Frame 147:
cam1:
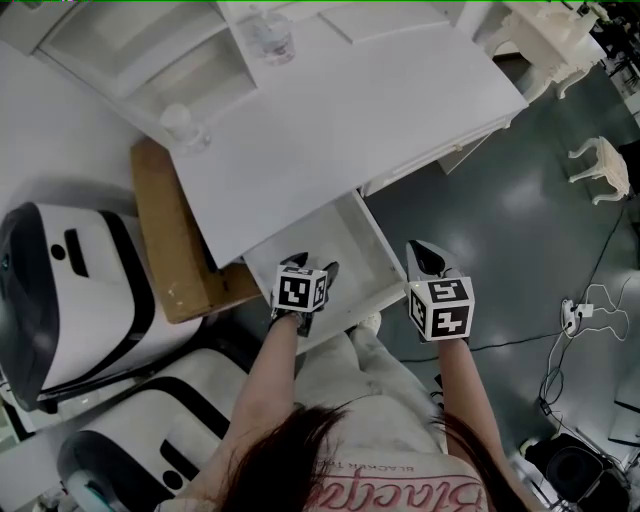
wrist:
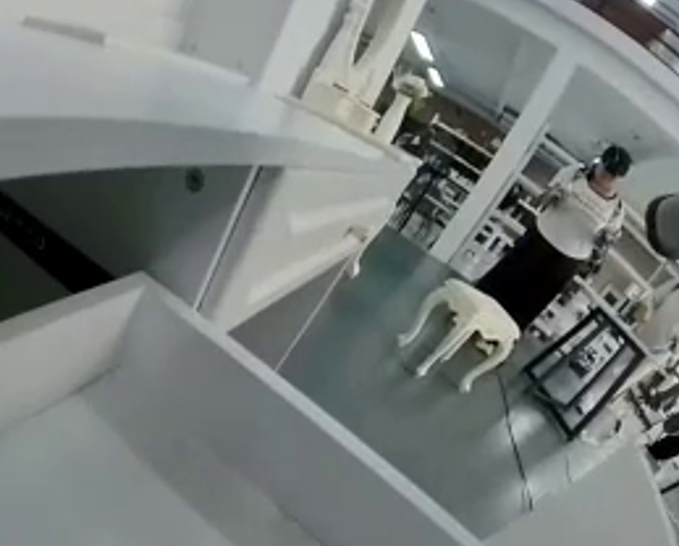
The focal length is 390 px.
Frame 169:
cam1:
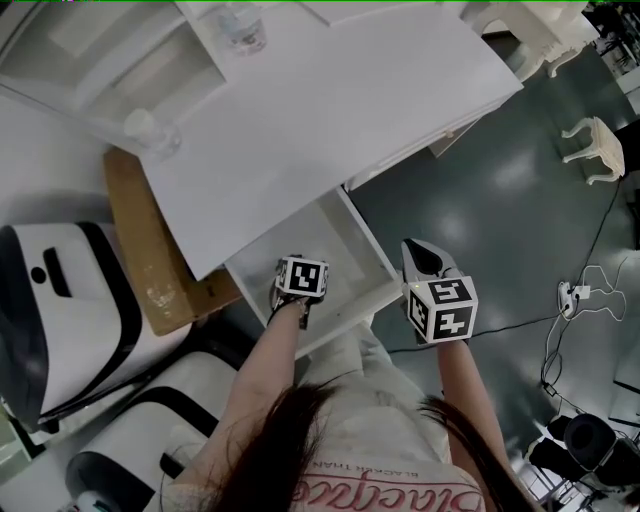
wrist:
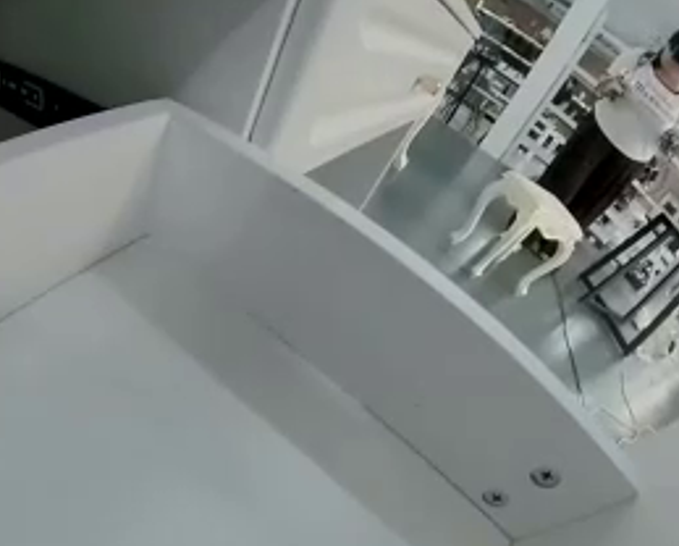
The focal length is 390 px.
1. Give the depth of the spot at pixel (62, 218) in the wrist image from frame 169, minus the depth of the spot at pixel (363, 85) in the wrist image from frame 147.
-1.85 meters
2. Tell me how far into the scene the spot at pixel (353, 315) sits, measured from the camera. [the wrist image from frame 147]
2.19 meters
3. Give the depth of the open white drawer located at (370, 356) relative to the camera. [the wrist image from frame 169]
0.21 meters
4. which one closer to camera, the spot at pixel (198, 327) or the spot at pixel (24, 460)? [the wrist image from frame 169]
the spot at pixel (24, 460)
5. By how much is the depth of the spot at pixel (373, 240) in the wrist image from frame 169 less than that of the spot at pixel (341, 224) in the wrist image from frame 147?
0.30 meters
